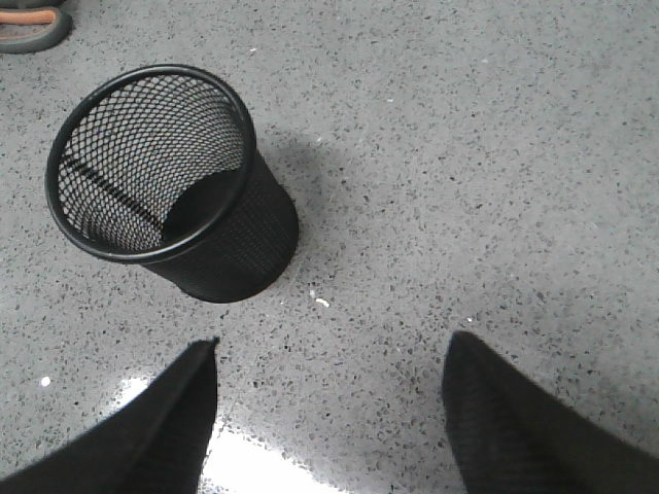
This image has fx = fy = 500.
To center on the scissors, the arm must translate left.
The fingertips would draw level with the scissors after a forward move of 300 millimetres.
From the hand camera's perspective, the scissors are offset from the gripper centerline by 86 millimetres up.
